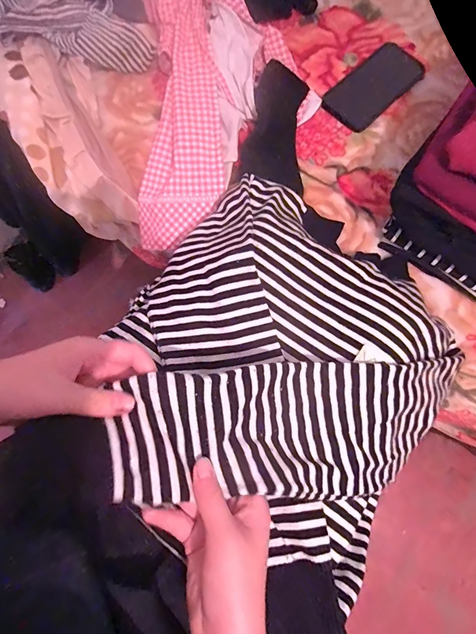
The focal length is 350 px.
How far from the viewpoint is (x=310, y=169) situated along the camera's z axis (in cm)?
48.6

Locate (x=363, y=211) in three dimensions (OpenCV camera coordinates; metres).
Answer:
(0.172, -0.145, 0.479)

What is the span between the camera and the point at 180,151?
470 mm

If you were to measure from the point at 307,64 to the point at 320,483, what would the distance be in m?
0.589

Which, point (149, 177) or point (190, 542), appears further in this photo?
point (149, 177)

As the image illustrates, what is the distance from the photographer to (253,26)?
0.503m

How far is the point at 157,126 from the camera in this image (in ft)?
1.634

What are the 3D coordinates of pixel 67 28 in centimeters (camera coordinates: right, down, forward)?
(-24.4, -41.5, 50.1)

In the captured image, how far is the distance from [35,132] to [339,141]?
0.437 m

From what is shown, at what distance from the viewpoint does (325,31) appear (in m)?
0.565

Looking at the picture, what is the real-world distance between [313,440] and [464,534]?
952mm

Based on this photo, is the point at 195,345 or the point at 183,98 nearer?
the point at 195,345

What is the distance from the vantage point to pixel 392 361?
1.143 ft

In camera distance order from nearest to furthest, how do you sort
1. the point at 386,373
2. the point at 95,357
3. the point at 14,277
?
the point at 95,357, the point at 386,373, the point at 14,277

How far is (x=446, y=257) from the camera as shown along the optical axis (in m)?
0.423

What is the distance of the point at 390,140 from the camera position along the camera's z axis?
20.07 inches

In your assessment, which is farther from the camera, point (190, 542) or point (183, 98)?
point (183, 98)

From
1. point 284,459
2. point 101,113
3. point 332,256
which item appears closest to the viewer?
point 284,459

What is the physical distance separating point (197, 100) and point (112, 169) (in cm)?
15.9

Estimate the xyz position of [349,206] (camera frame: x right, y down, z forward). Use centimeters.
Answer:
(15.2, -15.0, 47.4)

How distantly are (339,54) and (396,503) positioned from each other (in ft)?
3.660

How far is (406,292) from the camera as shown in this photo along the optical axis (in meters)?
0.388

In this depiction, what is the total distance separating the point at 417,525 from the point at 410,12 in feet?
3.931
